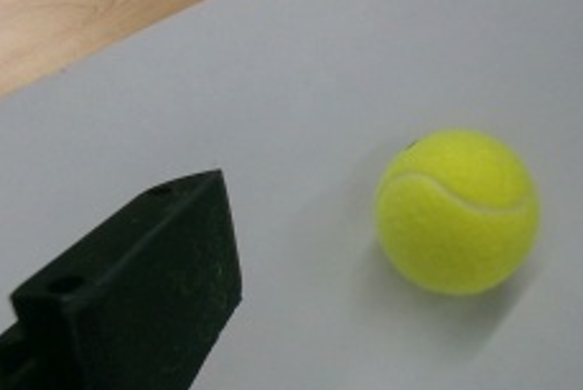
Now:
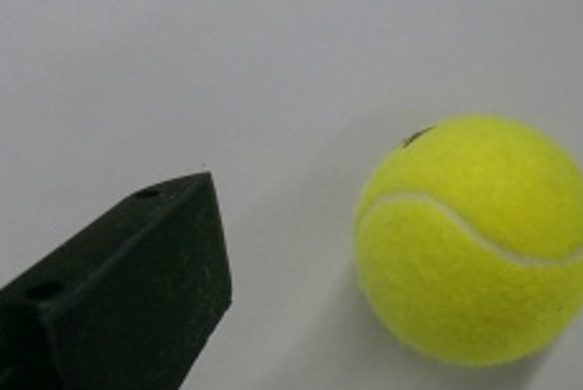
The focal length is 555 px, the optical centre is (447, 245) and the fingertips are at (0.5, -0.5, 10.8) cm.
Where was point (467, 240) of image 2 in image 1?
[444, 198]
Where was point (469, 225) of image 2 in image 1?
[445, 188]
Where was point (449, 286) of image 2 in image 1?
[434, 227]
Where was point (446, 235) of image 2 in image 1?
[431, 195]
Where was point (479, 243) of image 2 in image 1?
[452, 199]
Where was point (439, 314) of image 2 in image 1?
[429, 247]
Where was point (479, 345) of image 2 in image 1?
[457, 269]
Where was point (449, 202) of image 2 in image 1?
[432, 175]
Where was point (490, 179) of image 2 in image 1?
[458, 161]
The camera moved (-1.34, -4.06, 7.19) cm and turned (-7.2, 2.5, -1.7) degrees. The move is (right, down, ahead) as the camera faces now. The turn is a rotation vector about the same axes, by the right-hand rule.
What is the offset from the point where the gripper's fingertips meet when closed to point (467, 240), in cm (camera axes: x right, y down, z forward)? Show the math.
In image 1: (444, 198)
Lens distortion: small
Without the rotation = (444, 198) rotated by (7.2, -2.5, 1.7) degrees = (422, 126)
Shift in y = 126 - 240 = -114 px
Pixels from centre = 126 - 245 = -119 px
Depth = (focal length × move down - pixels from centre × move ahead) / shift = (555 × (-4.06) - (-119) × 7.19) / (-114) = (-2253.3 - (-855.61)) / (-114) = -1397.69 / (-114) = 12.3 cm
Right of the camera = (x - centre x) × depth / focal length = (467 - 447) × 12.3 / 555 = 0.4 cm
Down from the camera = (y - centre y) × depth / focal length = (240 - 245) × 12.3 / 555 = -0.1 cm
From the fingertips = (right, down, depth) - fingertips = (0.4, -0.1, 12.3) - (0.5, -0.5, 10.8) = (-0.1, 0.4, 1.5) cm
If I closed now, would that point be between the fingertips? maybe
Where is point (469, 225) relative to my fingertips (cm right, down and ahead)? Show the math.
In image 1: (445, 188)
Lens distortion: small
Without the rotation = (445, 188) rotated by (7.2, -2.5, 1.7) degrees = (423, 116)
Shift in y = 116 - 225 = -109 px
Pixels from centre = 116 - 245 = -129 px
Depth = (focal length × move down - pixels from centre × move ahead) / shift = (555 × (-4.06) - (-129) × 7.19) / (-109) = (-2253.3 - (-927.51)) / (-109) = -1325.79 / (-109) = 12.2 cm
Right of the camera = (x - centre x) × depth / focal length = (469 - 447) × 12.2 / 555 = 0.5 cm
Down from the camera = (y - centre y) × depth / focal length = (225 - 245) × 12.2 / 555 = -0.4 cm
From the fingertips = (right, down, depth) - fingertips = (0.5, -0.4, 12.2) - (0.5, -0.5, 10.8) = (0.0, 0.1, 1.4) cm
If I closed now, would that point be between the fingertips? maybe
